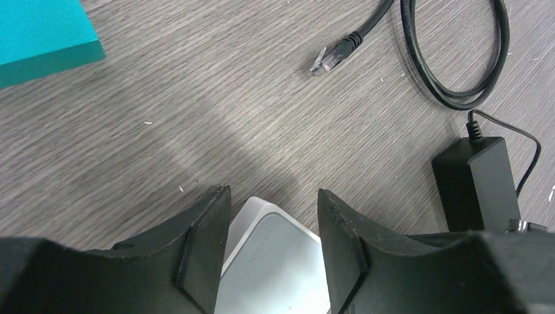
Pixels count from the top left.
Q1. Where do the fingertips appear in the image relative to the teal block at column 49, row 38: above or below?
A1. below

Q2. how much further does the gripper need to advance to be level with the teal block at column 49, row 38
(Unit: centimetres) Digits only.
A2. 1.2

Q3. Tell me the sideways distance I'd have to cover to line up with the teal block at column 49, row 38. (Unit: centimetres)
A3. 7.7 to the left

